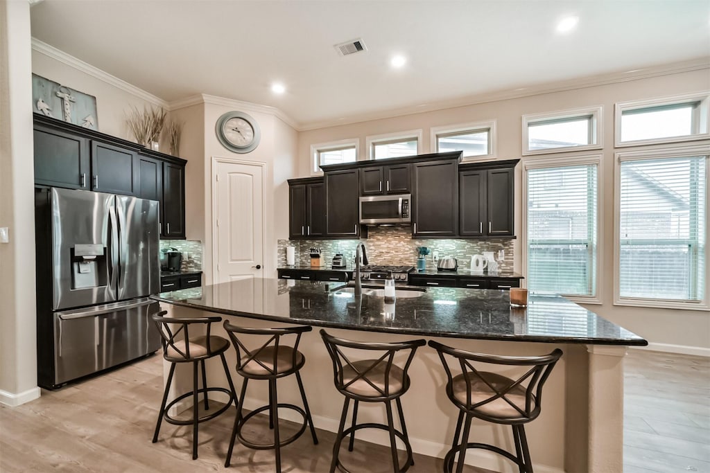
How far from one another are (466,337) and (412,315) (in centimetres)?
37

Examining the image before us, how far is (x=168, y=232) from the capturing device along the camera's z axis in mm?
4059

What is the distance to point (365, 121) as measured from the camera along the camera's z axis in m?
4.90

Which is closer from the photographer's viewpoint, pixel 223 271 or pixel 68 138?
pixel 68 138

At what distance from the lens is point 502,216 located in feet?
12.8

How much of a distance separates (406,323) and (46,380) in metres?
3.30

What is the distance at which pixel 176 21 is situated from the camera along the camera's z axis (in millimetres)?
2754

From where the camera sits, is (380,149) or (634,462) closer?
(634,462)

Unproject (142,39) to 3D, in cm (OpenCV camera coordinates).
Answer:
(-220, -205, 301)

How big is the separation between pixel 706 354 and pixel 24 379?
6.84 metres

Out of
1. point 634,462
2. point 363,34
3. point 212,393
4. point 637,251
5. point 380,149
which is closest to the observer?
point 634,462

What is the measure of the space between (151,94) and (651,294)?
7112mm

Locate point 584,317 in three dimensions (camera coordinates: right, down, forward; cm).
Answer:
(124, 44, 157)

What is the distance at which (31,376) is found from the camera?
2461 mm

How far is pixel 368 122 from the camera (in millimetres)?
4887

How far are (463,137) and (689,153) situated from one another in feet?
8.33

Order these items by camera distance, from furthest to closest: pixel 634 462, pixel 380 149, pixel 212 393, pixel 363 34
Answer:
pixel 380 149
pixel 363 34
pixel 212 393
pixel 634 462

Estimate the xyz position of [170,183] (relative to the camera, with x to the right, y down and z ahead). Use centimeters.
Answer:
(-263, -75, 414)

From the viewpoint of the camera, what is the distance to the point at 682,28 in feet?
9.35

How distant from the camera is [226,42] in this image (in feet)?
10.0

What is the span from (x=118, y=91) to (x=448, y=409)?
16.9ft

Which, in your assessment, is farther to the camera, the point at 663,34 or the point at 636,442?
the point at 663,34

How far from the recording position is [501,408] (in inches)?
50.3
